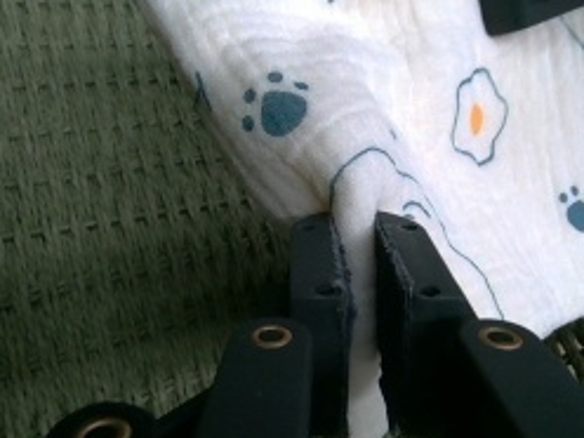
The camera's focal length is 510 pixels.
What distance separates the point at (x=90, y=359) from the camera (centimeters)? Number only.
20.5
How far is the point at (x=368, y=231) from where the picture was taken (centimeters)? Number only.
10.3
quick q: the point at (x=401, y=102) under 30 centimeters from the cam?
Yes
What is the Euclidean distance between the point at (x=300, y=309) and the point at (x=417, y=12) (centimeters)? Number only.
12.0
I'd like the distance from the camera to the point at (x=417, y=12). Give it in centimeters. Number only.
16.0
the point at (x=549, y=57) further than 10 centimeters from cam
Yes
